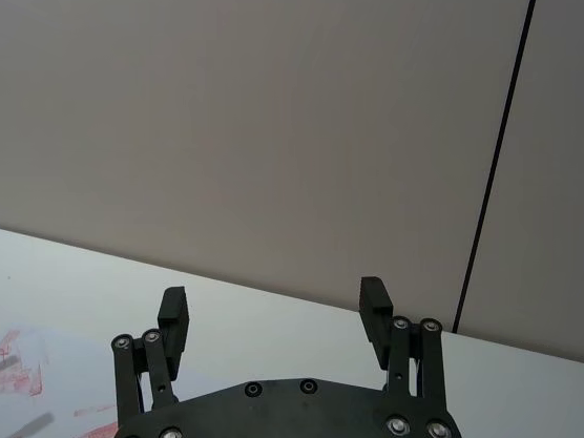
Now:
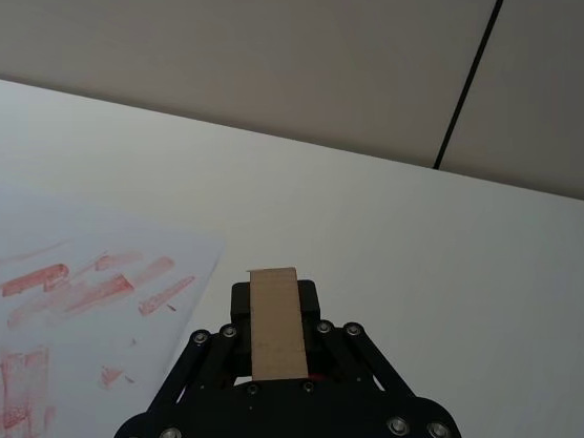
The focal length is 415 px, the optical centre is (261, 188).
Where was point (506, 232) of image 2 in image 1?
[528, 391]
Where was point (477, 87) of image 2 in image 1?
[479, 263]
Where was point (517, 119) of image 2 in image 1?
[516, 289]
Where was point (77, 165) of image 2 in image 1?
[146, 323]
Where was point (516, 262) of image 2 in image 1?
[542, 419]
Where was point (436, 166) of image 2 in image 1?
[454, 329]
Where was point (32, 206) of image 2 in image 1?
[109, 360]
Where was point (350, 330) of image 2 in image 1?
on the gripper
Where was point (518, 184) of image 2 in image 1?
[530, 346]
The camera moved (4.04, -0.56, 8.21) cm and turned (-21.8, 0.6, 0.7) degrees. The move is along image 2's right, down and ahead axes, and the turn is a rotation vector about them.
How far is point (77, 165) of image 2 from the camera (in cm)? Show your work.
Same point in image 1: (146, 323)
Lens distortion: small
Corrected for the turn = (146, 323) rotated by (21.8, -0.6, -0.7) degrees = (148, 162)
Shift in x = 148 - 77 = 71 px
Pixels from centre = 148 - 261 = -113 px
Depth = (focal length × move right - pixels from centre × move ahead) / shift = (415 × 4.04 - (-113) × 8.21) / 71 = (1676.6 - (-927.73)) / 71 = 2604.33 / 71 = 36.7 cm
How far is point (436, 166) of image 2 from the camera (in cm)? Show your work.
Same point in image 1: (454, 329)
Lens distortion: small
Corrected for the turn = (454, 329) rotated by (21.8, -0.6, -0.7) degrees = (440, 164)
Shift in x = 440 - 436 = 4 px, too small to triangulate
Depth by eye ≈ 36.7 cm
